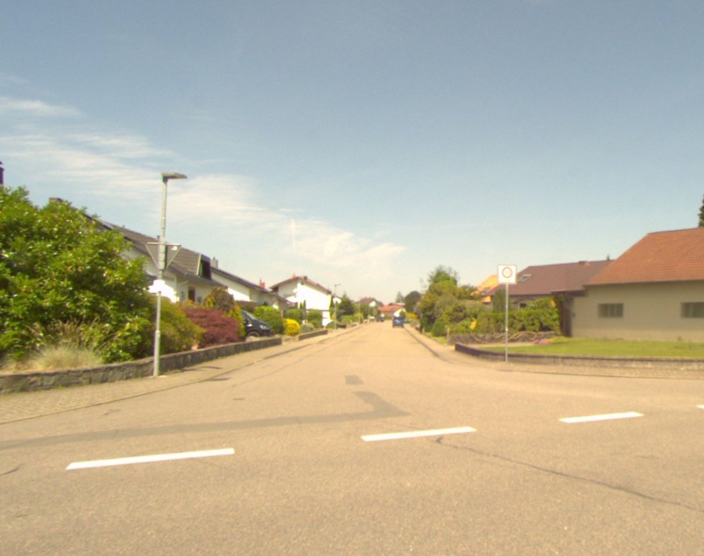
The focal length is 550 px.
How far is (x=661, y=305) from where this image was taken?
2937 centimetres

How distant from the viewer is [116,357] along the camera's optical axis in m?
16.1

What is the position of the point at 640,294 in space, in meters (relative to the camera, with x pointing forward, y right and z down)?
(30.60, 17.56, 0.94)

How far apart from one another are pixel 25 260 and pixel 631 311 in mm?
31644

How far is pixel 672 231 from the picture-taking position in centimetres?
3538

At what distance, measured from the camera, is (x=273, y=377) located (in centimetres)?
1571

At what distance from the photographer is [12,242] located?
1539cm

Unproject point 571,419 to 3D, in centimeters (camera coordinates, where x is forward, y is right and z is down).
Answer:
(816, 353, 225)

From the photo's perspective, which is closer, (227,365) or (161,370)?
(161,370)

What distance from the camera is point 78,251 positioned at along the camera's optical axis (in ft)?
53.2

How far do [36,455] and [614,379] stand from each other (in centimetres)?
1237

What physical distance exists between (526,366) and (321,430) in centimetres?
1174

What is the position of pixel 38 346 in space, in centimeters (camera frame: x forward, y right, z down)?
(1495, -715, 170)

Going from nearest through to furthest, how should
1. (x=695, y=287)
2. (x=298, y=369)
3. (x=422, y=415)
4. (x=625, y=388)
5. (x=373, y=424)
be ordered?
1. (x=373, y=424)
2. (x=422, y=415)
3. (x=625, y=388)
4. (x=298, y=369)
5. (x=695, y=287)

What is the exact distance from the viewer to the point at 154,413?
1031cm

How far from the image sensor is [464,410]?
363 inches

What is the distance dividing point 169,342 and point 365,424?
11615 millimetres

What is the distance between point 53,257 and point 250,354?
29.9 feet

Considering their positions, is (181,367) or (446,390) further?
(181,367)

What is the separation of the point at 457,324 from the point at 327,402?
29.1 metres

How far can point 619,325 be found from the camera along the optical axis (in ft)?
104

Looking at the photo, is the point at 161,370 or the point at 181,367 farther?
the point at 181,367

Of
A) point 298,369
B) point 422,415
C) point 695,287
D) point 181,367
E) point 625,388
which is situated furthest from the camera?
point 695,287
